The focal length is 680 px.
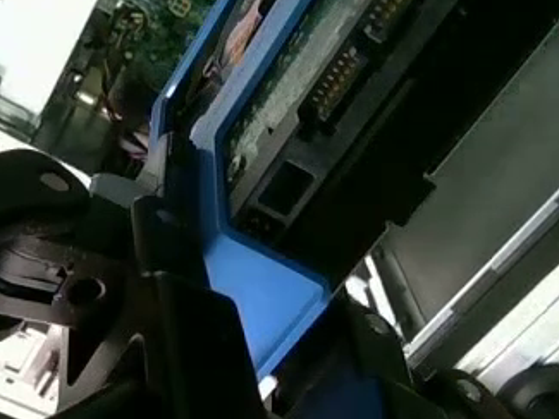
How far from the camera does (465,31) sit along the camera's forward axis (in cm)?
11.4

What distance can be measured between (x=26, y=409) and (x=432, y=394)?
1.882ft

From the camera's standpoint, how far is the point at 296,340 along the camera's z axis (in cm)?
13.3

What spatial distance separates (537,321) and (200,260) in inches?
21.82

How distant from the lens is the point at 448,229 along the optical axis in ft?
1.417

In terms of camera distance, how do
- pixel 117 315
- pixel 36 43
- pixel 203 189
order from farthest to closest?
pixel 36 43 > pixel 203 189 > pixel 117 315

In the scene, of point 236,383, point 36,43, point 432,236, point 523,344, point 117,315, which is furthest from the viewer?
point 523,344

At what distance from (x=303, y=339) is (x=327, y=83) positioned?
4.9 cm

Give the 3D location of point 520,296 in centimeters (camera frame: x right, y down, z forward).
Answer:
(12.3, 4.6, 36.9)

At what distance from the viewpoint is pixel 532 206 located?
36.2 centimetres

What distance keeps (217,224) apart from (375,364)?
0.122 feet

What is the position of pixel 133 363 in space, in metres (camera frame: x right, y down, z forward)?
(-0.020, 0.021, 0.091)

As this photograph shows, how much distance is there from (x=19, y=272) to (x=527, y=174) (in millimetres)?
337

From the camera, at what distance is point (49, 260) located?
0.335 feet

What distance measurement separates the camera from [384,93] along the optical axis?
4.71 inches

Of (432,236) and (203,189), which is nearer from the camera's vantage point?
(203,189)

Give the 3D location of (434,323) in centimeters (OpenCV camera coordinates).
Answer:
(8.3, 6.3, 38.2)

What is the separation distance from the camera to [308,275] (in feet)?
0.416

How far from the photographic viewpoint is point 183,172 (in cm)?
14.4

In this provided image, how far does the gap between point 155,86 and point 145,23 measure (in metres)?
0.042

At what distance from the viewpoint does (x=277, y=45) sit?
0.496ft

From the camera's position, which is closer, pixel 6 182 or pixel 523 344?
pixel 6 182

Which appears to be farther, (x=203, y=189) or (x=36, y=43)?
(x=36, y=43)
